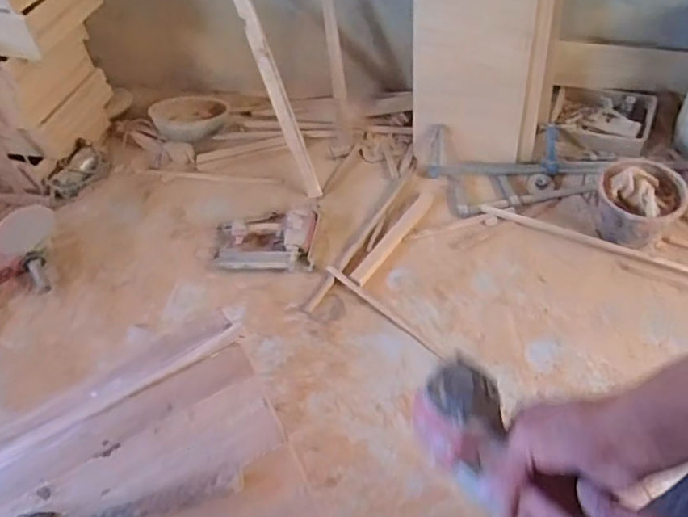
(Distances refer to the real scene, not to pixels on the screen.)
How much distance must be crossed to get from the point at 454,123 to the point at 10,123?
1352 millimetres

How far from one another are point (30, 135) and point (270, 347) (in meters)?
1.047

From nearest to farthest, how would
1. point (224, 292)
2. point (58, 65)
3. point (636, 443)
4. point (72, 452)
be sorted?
point (636, 443), point (72, 452), point (224, 292), point (58, 65)

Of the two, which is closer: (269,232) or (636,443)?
(636,443)

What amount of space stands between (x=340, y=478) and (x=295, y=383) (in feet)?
0.873

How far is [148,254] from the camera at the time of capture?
1.772 metres

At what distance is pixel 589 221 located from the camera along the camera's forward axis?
5.184ft

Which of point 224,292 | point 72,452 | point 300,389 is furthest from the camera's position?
point 224,292

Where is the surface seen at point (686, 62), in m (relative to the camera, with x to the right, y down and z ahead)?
(1.004, -0.573, 1.544)

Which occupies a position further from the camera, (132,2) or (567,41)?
(132,2)

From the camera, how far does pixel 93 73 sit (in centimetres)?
196.1

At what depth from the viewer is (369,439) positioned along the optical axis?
1.346 m

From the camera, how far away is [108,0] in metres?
1.807

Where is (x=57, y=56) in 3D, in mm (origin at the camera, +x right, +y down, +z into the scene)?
(-892, -638, 1829)

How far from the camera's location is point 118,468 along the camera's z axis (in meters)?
0.888

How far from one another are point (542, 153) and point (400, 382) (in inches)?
33.60

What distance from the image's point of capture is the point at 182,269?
172.7 centimetres

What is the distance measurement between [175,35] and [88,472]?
1.486 meters

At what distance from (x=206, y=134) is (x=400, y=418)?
117.4 cm

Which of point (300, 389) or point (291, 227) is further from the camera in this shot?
point (291, 227)

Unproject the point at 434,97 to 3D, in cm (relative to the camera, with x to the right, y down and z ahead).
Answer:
(28.2, -49.6, 169.3)

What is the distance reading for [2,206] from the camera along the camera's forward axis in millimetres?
1903

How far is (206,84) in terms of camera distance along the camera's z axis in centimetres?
208.3
